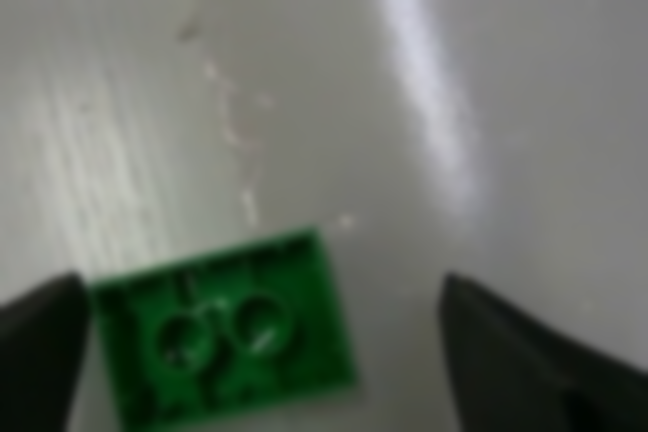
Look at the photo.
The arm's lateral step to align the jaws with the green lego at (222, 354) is 0.8cm left.
